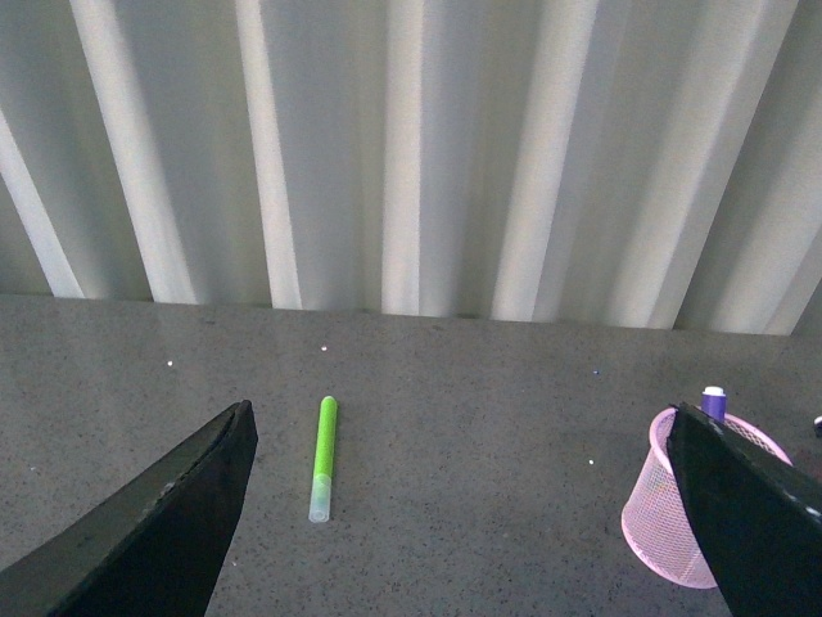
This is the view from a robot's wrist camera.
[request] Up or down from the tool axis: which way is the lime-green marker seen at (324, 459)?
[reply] down
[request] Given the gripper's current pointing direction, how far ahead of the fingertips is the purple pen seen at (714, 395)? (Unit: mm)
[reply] 213 mm
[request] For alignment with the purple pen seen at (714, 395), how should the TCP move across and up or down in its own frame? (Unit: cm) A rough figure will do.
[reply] right 21 cm, then down 16 cm
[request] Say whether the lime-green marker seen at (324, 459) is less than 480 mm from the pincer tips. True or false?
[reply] true
